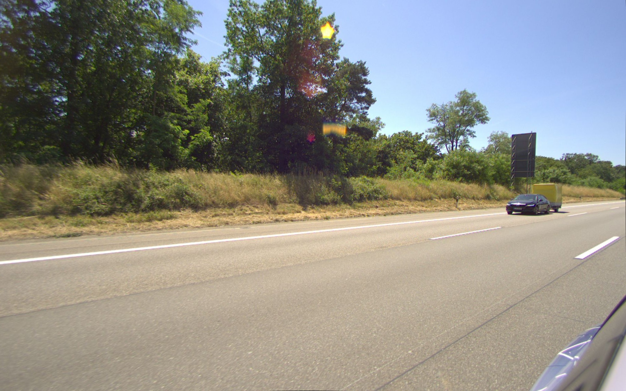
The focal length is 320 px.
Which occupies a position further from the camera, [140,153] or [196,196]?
[140,153]

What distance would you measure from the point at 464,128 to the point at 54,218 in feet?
177

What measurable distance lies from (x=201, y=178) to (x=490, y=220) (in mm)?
14829

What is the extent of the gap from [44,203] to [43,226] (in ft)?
4.84

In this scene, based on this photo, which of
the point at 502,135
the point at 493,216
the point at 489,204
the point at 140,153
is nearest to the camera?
the point at 493,216

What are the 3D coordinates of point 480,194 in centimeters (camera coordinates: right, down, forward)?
(1865, 31, 3509)

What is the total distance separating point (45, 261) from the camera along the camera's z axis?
263 inches

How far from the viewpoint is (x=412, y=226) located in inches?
530

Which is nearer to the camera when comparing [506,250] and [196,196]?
[506,250]

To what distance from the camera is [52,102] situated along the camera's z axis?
1780 cm

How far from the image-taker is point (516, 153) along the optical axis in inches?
1815

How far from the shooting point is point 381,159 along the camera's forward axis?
38.7m

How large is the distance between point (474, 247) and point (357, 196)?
13.8 meters

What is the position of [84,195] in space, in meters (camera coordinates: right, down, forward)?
(-8.67, 0.12, 12.51)

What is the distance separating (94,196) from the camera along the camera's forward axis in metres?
13.1

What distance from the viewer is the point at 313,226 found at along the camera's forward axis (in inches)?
530

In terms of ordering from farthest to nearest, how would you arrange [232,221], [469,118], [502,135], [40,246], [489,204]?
1. [502,135]
2. [469,118]
3. [489,204]
4. [232,221]
5. [40,246]

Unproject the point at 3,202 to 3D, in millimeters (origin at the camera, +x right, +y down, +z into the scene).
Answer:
(-10417, 350, 11032)

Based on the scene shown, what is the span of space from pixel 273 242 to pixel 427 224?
8204 mm

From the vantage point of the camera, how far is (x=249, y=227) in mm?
12955

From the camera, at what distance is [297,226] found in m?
13.5

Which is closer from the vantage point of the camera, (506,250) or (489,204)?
(506,250)

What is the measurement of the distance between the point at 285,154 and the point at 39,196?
16.8 meters
